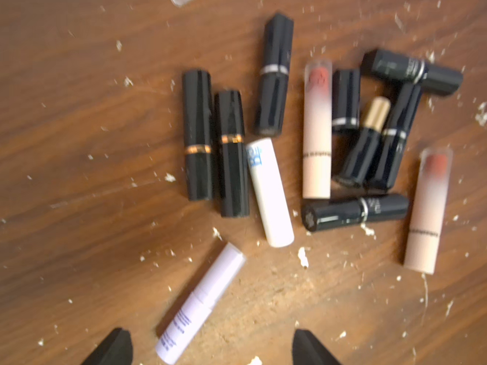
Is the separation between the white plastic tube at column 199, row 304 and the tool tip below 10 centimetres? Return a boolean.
true

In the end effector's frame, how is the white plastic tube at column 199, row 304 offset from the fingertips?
0.6 centimetres left, then 4.6 centimetres down, then 5.3 centimetres forward

